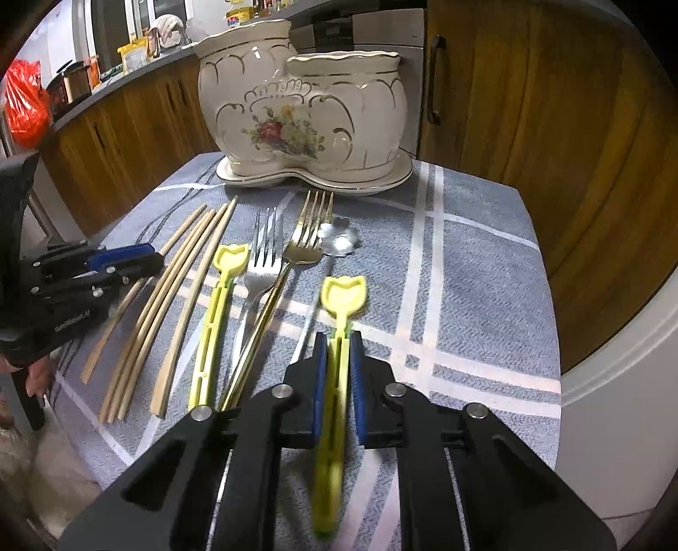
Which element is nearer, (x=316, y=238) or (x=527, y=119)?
(x=316, y=238)

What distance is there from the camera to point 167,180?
0.903 ft

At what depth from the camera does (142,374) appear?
11.8 cm

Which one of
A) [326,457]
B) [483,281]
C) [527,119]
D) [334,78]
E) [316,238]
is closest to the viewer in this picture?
[326,457]

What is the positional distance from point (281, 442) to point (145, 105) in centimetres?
137.3

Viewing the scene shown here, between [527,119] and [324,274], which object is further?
[527,119]

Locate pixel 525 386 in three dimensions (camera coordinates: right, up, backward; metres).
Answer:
(0.101, -0.057, -0.102)

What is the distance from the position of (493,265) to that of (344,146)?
12.9 cm

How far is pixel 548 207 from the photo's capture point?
0.784 ft

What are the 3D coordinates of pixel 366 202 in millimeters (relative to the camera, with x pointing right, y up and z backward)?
(25, 62, -205)

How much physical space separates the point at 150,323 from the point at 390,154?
0.682 feet

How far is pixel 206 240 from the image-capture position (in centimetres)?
19.0

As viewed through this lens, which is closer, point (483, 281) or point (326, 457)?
point (326, 457)

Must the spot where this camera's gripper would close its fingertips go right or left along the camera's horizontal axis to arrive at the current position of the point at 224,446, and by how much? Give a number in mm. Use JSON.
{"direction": "left", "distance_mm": 35}

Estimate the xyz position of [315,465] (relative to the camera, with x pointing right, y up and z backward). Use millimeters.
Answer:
(-8, -80, -90)

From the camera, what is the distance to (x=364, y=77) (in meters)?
0.125

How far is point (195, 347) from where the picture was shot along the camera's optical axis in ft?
0.430

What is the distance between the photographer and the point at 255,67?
0.434 feet

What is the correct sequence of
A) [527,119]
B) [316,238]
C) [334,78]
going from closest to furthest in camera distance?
1. [334,78]
2. [316,238]
3. [527,119]

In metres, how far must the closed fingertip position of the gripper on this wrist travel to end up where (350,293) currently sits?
0.033

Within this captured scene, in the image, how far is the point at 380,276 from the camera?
0.513 feet

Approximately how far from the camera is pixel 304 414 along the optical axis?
0.232 feet

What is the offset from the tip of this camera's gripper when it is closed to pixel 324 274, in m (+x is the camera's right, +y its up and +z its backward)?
(-0.008, 0.039, -0.031)

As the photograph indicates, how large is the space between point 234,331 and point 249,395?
0.039m

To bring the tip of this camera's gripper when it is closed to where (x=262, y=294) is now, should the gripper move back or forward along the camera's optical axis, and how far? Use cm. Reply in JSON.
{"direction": "forward", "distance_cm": 2.4}

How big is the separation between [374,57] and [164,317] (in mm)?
213

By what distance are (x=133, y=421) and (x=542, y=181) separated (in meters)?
0.445
